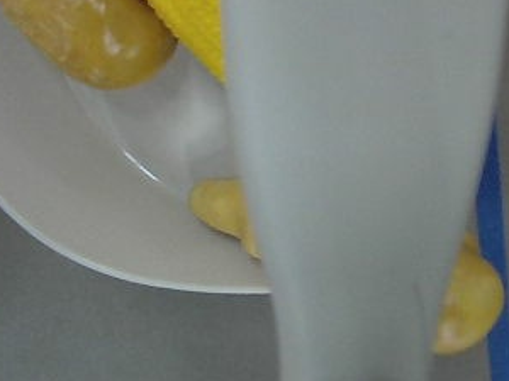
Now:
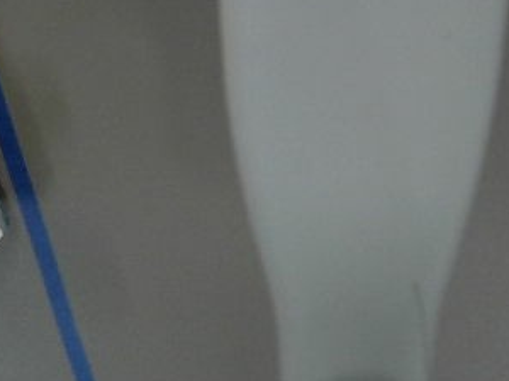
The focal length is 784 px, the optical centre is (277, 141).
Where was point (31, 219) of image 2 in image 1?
[488, 207]
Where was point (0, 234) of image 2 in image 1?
hidden
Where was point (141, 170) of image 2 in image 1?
out of view
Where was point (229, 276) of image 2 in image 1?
out of view
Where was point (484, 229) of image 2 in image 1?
out of view
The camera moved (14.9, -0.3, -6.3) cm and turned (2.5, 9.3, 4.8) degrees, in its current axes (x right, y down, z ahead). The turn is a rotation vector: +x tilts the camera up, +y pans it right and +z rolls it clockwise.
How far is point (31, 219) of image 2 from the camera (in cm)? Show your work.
Match in image 1: (488, 207)
Lens distortion: small
Without the rotation = (488, 207) rotated by (-2.5, -9.3, -4.8) degrees = (363, 227)
Shift in x = 363 - 31 = 332 px
Pixels from centre = 363 - 277 = 86 px
Depth = (focal length * move right - pixels from centre * move ahead) / shift = (784 * 14.9 - 86 * (-6.3)) / 332 = (11681.6 - (-541.8)) / 332 = 12223.4 / 332 = 36.8 cm
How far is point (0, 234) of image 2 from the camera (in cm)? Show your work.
Match in image 1: hidden, so can't triangulate
Estimated depth ~ 36.7 cm
